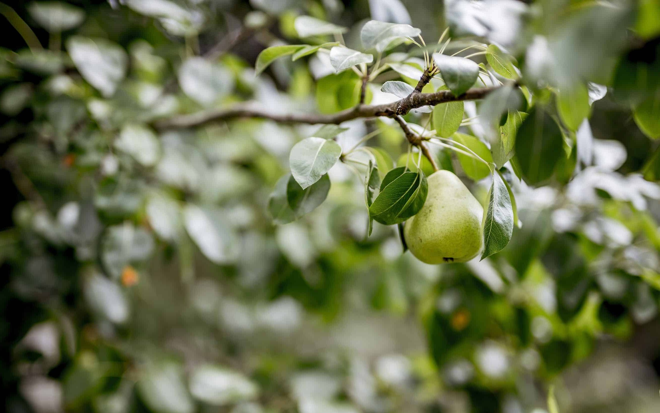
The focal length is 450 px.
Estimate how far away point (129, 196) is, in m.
0.606
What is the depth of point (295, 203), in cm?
38.9
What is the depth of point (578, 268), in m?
0.575
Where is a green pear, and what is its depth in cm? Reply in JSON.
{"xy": [445, 222], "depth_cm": 35.9}
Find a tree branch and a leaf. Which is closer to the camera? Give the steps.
Tree branch: at (323, 119), depth ≈ 45.9 cm
Leaf: at (497, 218), depth ≈ 33.8 cm
Compare the depths: 33.8 < 45.9
Closer to the camera: leaf
